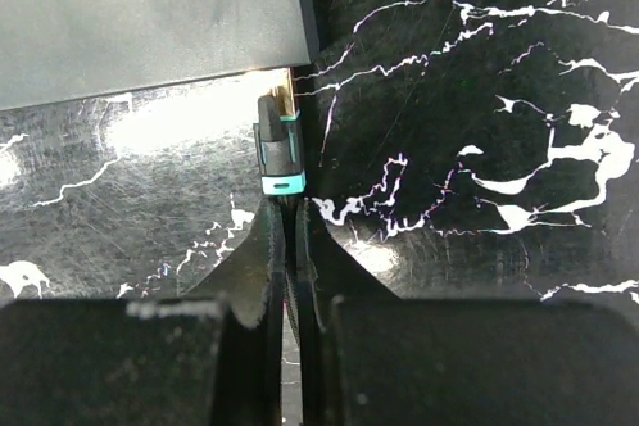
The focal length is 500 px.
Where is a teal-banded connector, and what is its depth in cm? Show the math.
Pixel: (276, 131)
Opposite edges: (273, 93), (284, 195)
Size in pixels = √((284 − 273)² + (195 − 93)²) = 103 px
Physical size ≈ 2.8 cm
Depth = focal length × physical size ÷ size in pixels = 500 × 2.8 ÷ 103 = 13.6 cm
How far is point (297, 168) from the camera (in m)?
0.135
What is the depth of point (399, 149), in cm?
14.5
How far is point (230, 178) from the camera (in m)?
0.155
